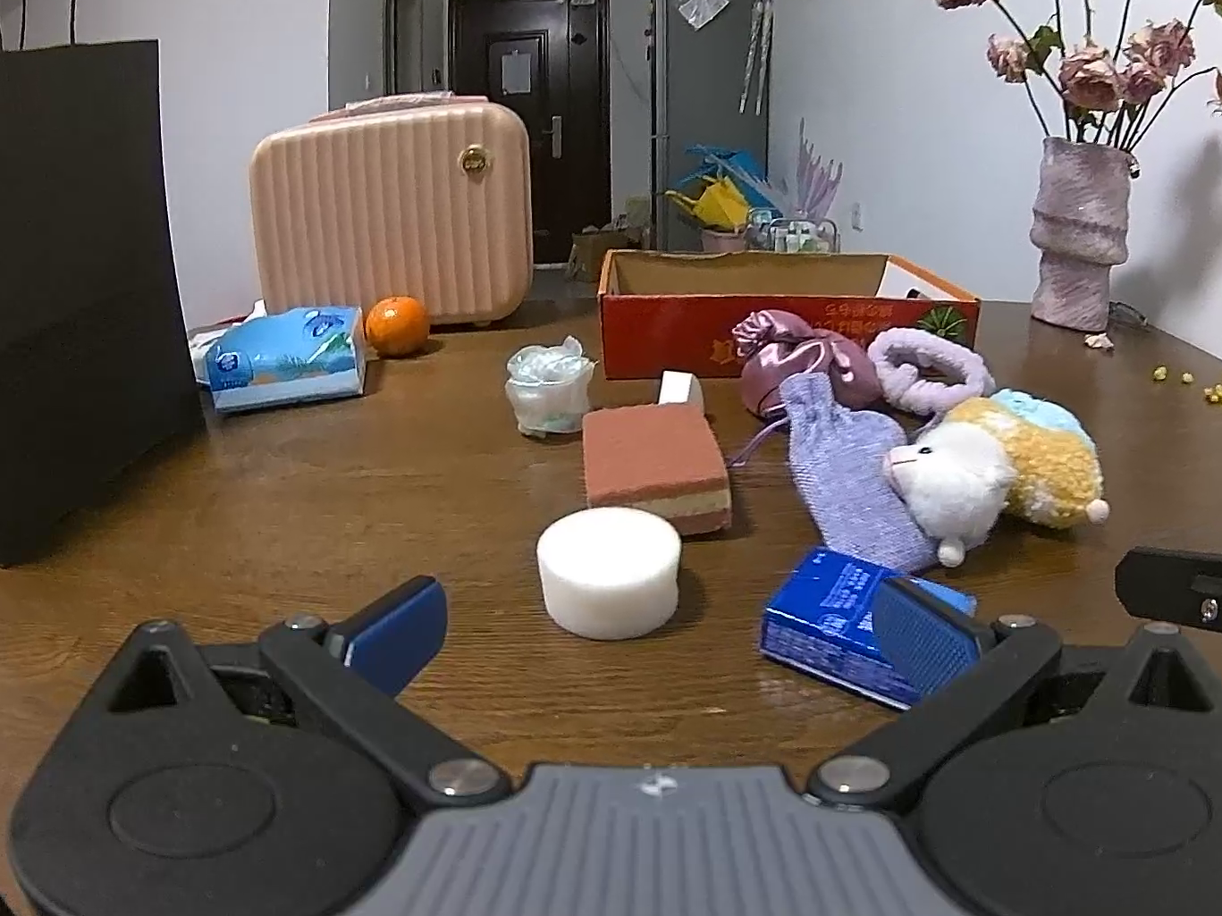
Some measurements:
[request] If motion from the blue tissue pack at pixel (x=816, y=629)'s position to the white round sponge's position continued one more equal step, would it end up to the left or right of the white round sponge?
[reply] Left.
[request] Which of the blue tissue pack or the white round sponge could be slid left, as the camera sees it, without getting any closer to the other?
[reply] The white round sponge.
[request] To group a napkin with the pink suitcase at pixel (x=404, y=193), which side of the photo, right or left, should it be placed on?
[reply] Left.
